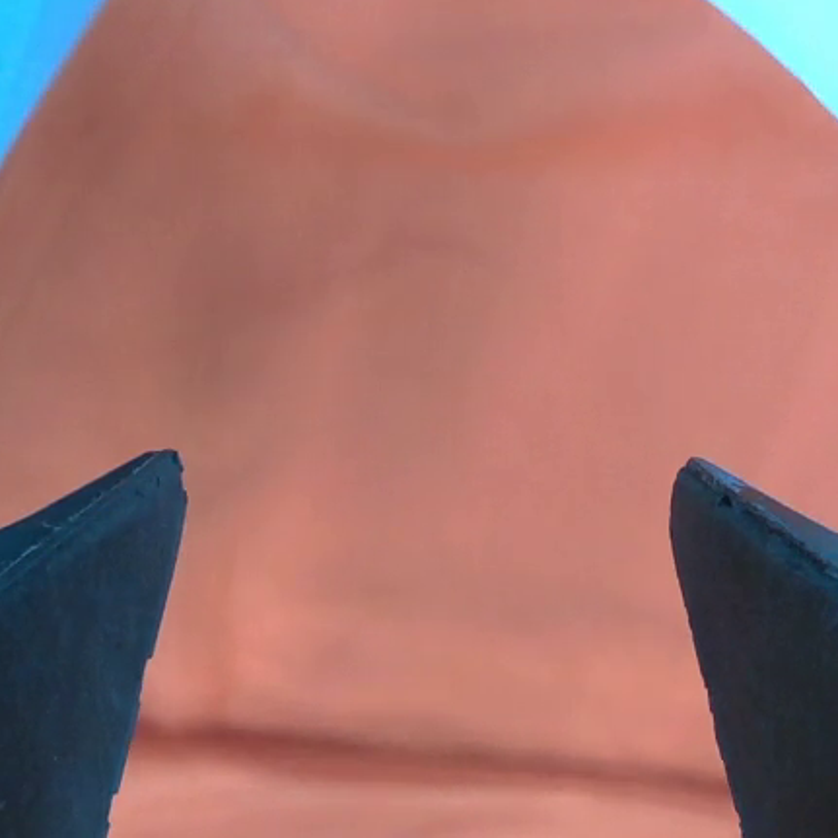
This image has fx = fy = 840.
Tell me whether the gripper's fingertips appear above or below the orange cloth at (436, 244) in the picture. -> below
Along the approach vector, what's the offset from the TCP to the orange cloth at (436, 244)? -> 9.0 centimeters
